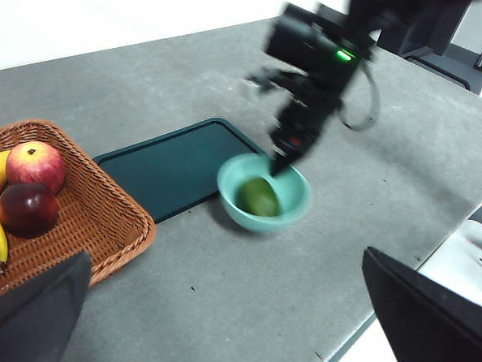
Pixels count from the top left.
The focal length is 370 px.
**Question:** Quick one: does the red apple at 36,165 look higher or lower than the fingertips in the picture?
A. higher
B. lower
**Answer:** A. higher

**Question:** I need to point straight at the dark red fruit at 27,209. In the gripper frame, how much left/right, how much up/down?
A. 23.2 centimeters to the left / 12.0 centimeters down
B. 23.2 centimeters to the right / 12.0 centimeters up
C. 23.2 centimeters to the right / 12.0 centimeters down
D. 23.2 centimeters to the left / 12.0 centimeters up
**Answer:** A. 23.2 centimeters to the left / 12.0 centimeters down

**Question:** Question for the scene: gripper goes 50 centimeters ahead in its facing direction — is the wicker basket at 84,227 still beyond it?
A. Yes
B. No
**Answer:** B. No

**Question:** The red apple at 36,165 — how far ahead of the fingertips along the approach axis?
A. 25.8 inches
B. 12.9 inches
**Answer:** B. 12.9 inches

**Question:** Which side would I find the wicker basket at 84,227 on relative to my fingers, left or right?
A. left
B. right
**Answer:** A. left

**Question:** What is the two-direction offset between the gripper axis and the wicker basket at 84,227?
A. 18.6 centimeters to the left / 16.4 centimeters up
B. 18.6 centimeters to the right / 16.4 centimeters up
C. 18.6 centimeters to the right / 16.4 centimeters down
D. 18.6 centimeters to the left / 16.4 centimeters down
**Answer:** D. 18.6 centimeters to the left / 16.4 centimeters down

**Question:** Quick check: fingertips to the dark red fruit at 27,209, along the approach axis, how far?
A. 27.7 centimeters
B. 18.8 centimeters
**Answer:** A. 27.7 centimeters

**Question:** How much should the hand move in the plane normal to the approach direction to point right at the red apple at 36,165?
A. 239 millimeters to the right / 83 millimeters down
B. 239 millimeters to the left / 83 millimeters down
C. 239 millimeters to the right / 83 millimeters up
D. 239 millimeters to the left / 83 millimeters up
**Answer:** B. 239 millimeters to the left / 83 millimeters down

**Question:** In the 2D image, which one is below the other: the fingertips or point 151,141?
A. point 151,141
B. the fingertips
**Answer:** B. the fingertips

